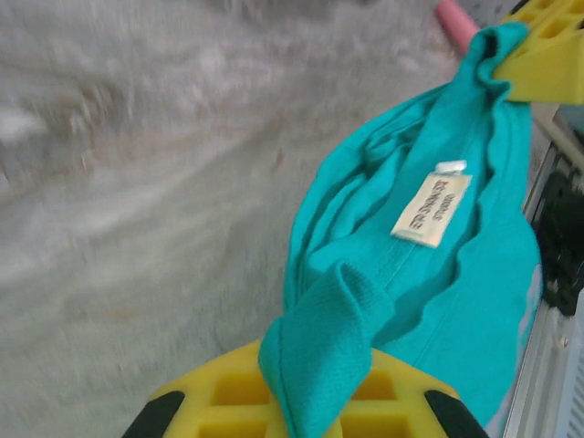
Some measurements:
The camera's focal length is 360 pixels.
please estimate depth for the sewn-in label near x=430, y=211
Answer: 0.135 m
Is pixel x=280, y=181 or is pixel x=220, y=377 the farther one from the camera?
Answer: Pixel x=280, y=181
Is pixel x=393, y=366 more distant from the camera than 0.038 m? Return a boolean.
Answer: True
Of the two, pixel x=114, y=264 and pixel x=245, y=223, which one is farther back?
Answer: Pixel x=245, y=223
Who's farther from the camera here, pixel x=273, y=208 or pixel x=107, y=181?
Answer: Pixel x=273, y=208
